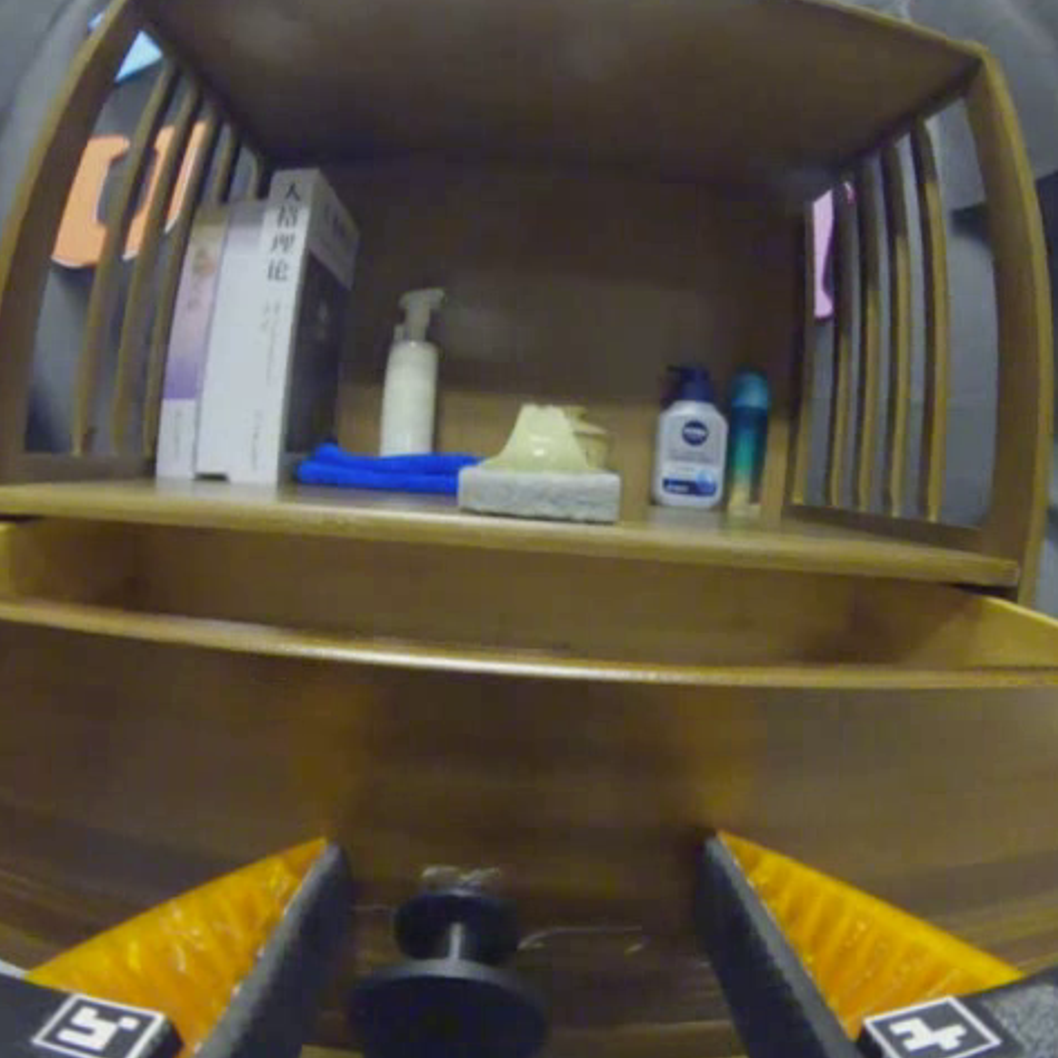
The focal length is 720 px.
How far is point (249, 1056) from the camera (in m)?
0.071
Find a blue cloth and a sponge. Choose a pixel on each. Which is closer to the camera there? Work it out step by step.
Blue cloth: pixel (412, 473), depth ≈ 49.8 cm
Sponge: pixel (542, 495), depth ≈ 31.1 cm
Compare the depths: 31.1 < 49.8
Closer to the camera: sponge
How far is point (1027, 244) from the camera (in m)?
0.287
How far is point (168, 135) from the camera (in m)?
0.426
